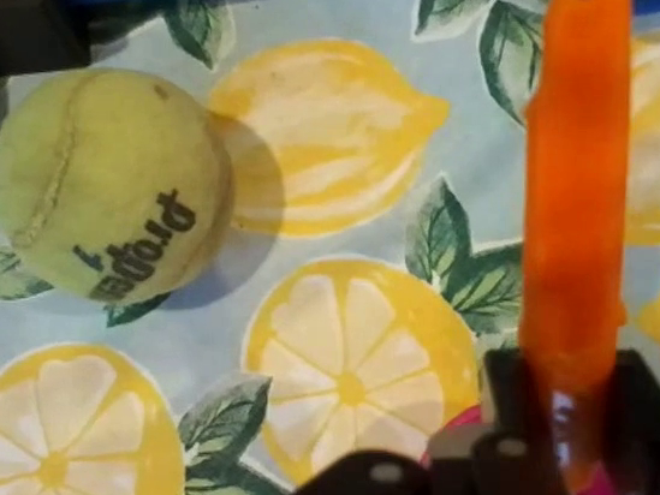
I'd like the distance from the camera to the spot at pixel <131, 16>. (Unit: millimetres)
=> Approximately 312 millimetres.
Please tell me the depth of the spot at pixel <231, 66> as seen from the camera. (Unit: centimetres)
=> The spot at pixel <231, 66> sits about 30.5 centimetres away.
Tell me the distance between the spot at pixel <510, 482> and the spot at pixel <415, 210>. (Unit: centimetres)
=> I'd say 17.6 centimetres.
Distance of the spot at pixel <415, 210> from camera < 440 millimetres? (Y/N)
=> Y
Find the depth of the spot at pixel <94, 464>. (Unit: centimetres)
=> It's 27.7 centimetres away.
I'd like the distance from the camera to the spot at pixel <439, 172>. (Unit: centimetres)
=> The depth is 28.9 centimetres.
